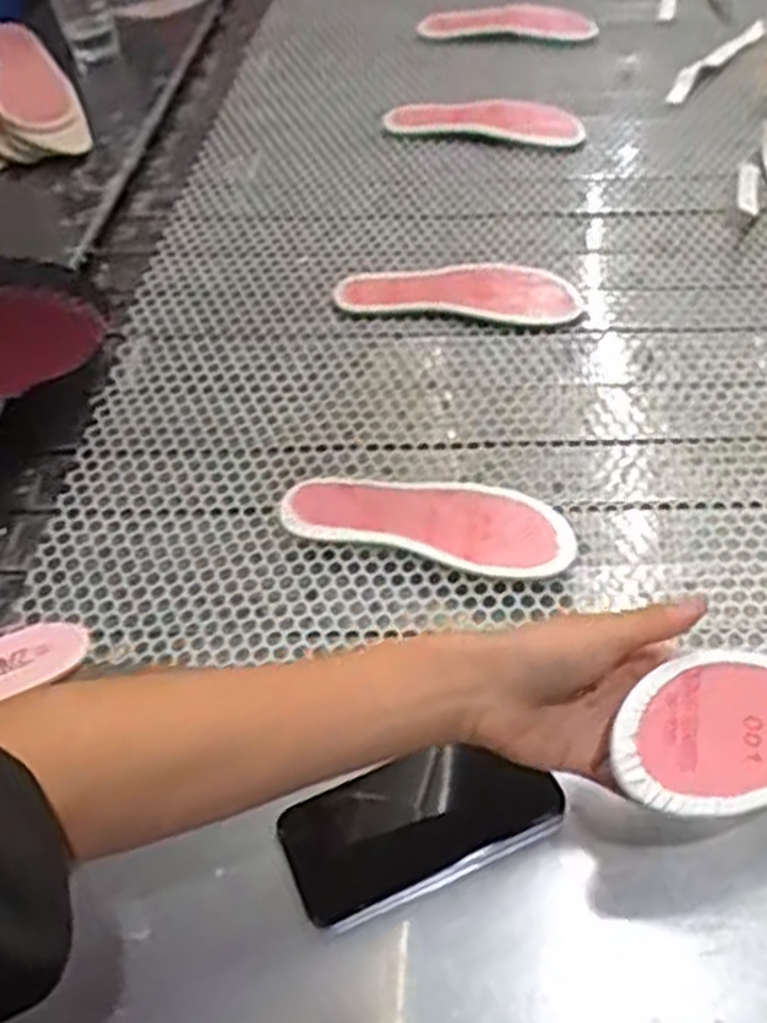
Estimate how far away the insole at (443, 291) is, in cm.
92.3
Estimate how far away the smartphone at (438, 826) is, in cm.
56.0
